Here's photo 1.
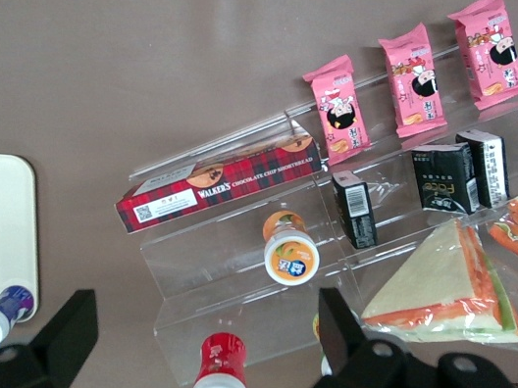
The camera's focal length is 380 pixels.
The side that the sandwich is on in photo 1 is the right.
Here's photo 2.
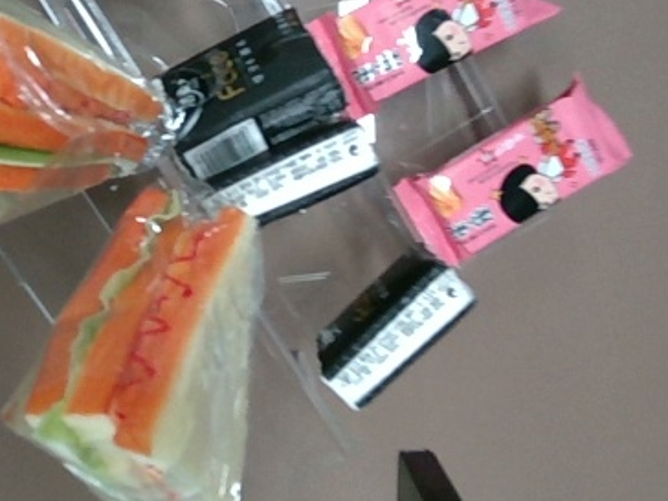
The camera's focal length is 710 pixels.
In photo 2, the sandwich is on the left.
